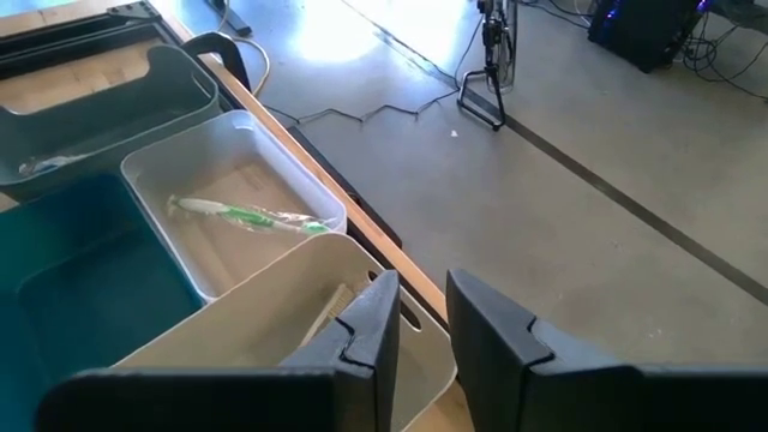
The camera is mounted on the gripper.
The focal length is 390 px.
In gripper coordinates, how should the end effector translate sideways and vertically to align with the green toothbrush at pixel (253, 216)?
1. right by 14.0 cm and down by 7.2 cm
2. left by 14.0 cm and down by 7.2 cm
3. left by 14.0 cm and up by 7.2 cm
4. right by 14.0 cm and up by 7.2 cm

2

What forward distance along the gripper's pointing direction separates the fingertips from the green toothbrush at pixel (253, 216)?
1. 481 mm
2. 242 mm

2

